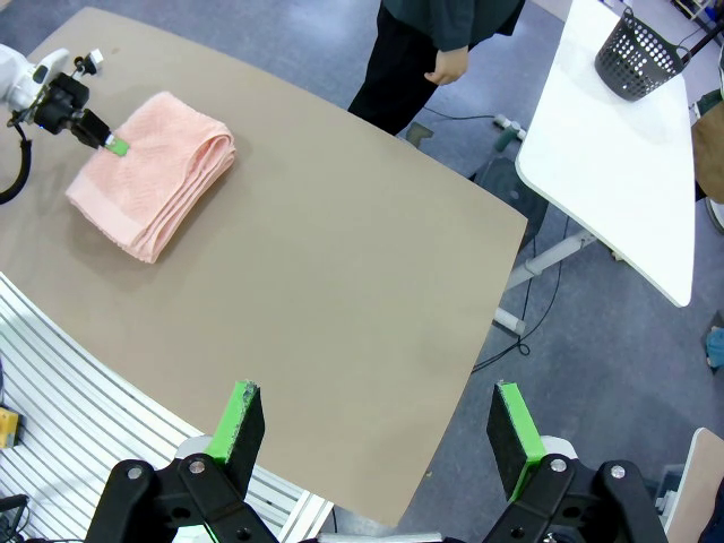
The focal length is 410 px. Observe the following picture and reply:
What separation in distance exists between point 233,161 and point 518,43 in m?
2.381

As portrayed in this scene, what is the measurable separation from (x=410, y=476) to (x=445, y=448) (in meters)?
0.944

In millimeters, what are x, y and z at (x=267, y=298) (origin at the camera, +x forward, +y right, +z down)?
(602, -144, 29)

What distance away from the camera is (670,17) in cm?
196.4

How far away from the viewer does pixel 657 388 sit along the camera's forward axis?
64.98 inches

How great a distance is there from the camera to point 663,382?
1.667m

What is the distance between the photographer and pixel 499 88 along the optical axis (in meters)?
2.022

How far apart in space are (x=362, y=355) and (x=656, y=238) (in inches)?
31.12

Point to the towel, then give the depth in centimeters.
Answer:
[153, 170], 56.2 centimeters

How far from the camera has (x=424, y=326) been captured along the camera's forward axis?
2.087 feet

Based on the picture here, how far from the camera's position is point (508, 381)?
1.532 metres

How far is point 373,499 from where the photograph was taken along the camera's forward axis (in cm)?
54.4

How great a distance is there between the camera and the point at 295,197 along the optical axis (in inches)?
25.89

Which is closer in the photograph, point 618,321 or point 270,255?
point 270,255

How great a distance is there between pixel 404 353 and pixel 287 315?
0.185 metres

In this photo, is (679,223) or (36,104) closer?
(36,104)

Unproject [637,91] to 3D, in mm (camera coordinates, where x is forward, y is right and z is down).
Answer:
(909, 792, -543)

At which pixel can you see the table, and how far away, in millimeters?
(341, 284), 630 millimeters

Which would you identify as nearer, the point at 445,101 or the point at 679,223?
the point at 679,223
